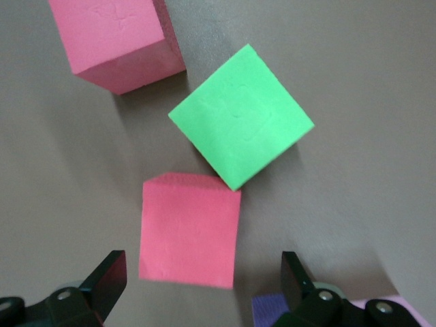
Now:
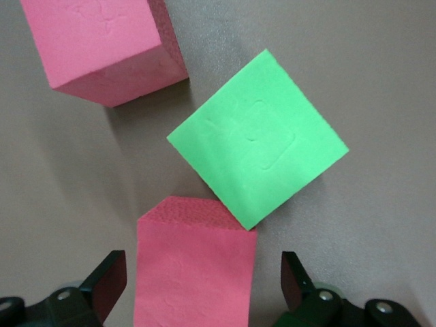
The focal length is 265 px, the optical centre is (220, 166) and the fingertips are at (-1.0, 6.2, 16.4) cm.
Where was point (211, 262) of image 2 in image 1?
[203, 217]
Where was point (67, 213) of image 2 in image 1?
[75, 191]
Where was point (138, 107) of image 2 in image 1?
[142, 95]
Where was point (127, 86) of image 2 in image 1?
[134, 75]
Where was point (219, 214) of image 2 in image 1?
[211, 182]
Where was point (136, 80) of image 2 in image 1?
[142, 69]
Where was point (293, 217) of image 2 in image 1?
[275, 191]
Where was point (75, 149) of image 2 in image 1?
[86, 132]
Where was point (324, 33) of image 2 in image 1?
[301, 33]
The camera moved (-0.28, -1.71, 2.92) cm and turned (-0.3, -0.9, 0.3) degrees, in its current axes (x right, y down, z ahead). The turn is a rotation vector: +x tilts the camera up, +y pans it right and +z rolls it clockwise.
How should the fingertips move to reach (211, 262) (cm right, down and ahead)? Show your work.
Match in image 1: (203, 217)
Lens distortion: small
With the camera's turn undone = (203, 217) rotated by (0.3, 0.9, -0.3) degrees = (207, 216)
Shift in y = 216 - 262 = -46 px
Pixels from centre = 216 - 166 = 50 px
Depth = (focal length * move down - pixels from centre * move ahead) / shift = (265 * (-1.71) - 50 * 2.92) / (-46) = (-453.15 - 146) / (-46) = -599.15 / (-46) = 13.0 cm
Right of the camera = (x - centre x) * depth / focal length = (211 - 220) * 13.0 / 265 = -0.4 cm
Down from the camera = (y - centre y) * depth / focal length = (262 - 166) * 13.0 / 265 = 4.7 cm
Offset = (right, down, depth) - fingertips = (-0.4, 4.7, 13.0) - (-1.0, 6.2, 16.4) = (0.6, -1.5, -3.4) cm
Between the fingers? maybe
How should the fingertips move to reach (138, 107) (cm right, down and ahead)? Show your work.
Match in image 1: (142, 95)
Lens distortion: small
With the camera's turn undone = (142, 95) rotated by (0.3, 0.9, -0.3) degrees = (146, 94)
Shift in y = 94 - 107 = -13 px
Pixels from centre = 94 - 166 = -72 px
Depth = (focal length * move down - pixels from centre * move ahead) / shift = (265 * (-1.71) - (-72) * 2.92) / (-13) = (-453.15 - (-210.24)) / (-13) = -242.91 / (-13) = 18.7 cm
Right of the camera = (x - centre x) * depth / focal length = (138 - 220) * 18.7 / 265 = -5.8 cm
Down from the camera = (y - centre y) * depth / focal length = (107 - 166) * 18.7 / 265 = -4.2 cm
Offset = (right, down, depth) - fingertips = (-5.8, -4.2, 18.7) - (-1.0, 6.2, 16.4) = (-4.8, -10.4, 2.3) cm
Between the fingers? no
